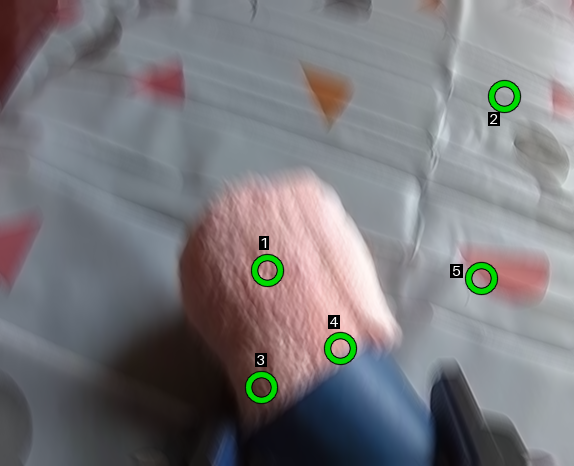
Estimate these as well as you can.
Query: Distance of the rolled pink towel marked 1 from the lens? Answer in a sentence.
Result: Looking through the camera, the rolled pink towel marked 1 is about 103 mm away.
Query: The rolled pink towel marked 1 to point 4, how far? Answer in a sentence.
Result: A straight line from the rolled pink towel marked 1 to point 4 would be 23 mm long.
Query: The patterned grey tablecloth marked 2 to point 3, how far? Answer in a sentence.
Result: In the real scene, the patterned grey tablecloth marked 2 and point 3 are separated by 206 mm, point to point.
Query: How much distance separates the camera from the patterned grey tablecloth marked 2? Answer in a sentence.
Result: Seen from the camera, the patterned grey tablecloth marked 2 lies at a depth of 229 mm.
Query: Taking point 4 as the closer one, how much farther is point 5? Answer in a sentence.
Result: How much farther point 5 is than point 4 from the camera: 62 mm.
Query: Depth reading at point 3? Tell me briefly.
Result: The range from the camera to point 3 is 97 mm.
